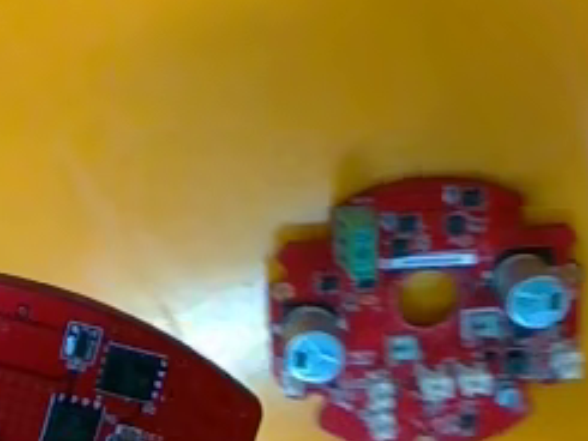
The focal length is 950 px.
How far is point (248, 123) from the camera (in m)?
0.256
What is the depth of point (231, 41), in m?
0.246
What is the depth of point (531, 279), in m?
0.256
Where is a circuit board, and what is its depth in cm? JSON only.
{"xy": [339, 312], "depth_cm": 27.3}
